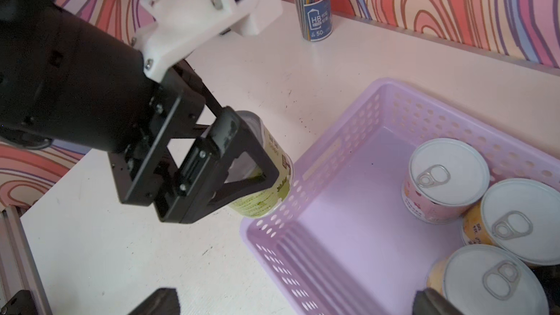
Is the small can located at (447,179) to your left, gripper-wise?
No

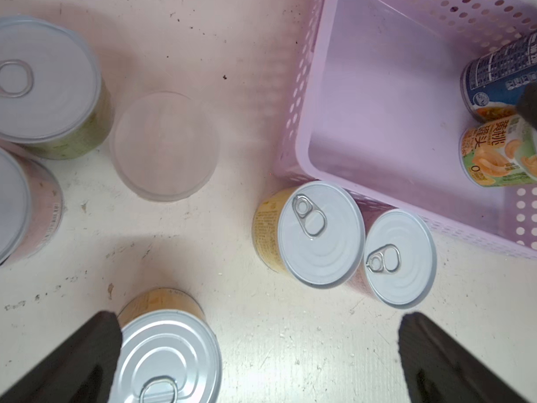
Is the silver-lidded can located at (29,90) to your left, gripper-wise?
Yes

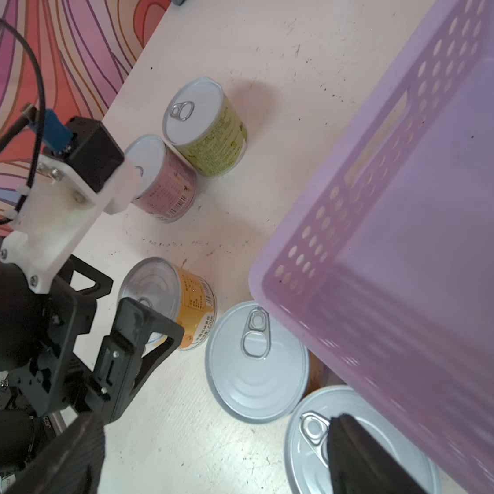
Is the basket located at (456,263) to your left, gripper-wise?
No

